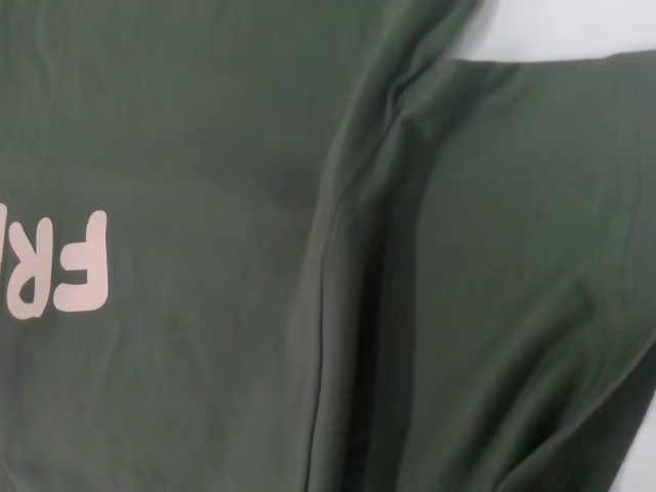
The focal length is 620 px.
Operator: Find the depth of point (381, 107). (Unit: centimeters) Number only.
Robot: 22.3
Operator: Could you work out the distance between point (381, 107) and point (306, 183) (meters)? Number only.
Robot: 0.045
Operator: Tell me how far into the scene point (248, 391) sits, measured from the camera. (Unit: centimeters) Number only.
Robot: 24.2
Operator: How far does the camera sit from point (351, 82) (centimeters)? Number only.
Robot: 24.8
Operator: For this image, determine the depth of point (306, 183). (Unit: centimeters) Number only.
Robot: 24.8
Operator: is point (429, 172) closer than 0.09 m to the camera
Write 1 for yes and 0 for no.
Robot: 0
